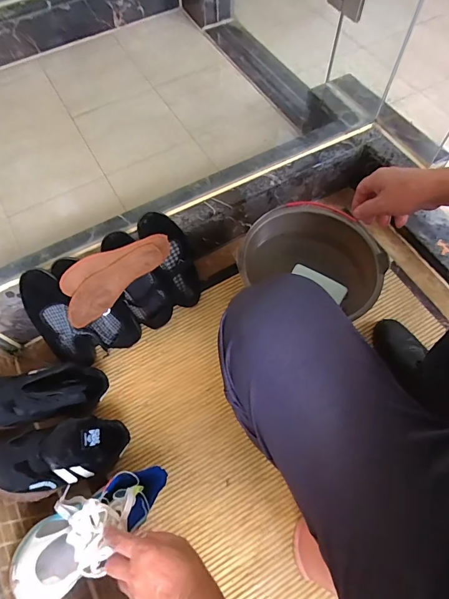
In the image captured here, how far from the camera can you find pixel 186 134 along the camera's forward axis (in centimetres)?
115.8

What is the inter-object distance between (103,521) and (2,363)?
0.435 meters

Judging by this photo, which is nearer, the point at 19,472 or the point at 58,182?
the point at 19,472

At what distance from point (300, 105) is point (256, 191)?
0.571 m

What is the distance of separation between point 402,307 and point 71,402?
29.75 inches

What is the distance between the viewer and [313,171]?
0.910 m

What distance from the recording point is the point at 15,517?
56.2cm

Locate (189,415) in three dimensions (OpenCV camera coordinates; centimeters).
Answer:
(-7.3, 24.4, 77.4)

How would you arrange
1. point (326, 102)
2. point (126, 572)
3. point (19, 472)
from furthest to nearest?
1. point (326, 102)
2. point (19, 472)
3. point (126, 572)

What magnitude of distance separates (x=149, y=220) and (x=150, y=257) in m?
0.076

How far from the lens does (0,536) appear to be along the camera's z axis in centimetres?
51.2

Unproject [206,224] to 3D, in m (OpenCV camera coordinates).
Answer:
(-0.043, -0.176, 0.859)

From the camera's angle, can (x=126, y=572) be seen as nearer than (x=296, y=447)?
No

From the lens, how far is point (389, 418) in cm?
33.2

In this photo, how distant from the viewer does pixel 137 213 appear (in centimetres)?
78.9

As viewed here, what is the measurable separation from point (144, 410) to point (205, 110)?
98.0cm

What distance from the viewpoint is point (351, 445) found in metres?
0.320

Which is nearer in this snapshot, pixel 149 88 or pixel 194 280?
pixel 194 280

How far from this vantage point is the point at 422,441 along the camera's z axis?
0.347 metres

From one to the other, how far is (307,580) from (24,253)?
100.2cm

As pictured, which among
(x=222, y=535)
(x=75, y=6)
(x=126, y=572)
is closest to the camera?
(x=126, y=572)

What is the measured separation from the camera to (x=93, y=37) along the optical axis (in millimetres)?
1495

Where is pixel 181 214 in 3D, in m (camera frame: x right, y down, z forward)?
(-0.095, -0.190, 0.821)
